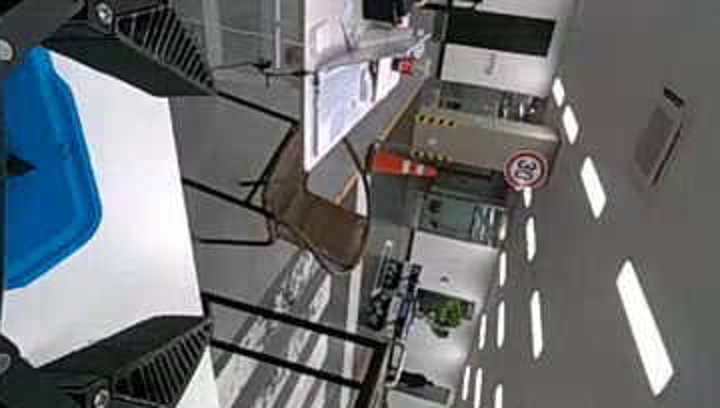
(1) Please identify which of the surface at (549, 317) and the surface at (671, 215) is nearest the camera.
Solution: The surface at (671, 215).
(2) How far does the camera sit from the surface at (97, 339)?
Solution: About 48 cm.
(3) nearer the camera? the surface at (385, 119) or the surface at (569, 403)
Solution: The surface at (569, 403).
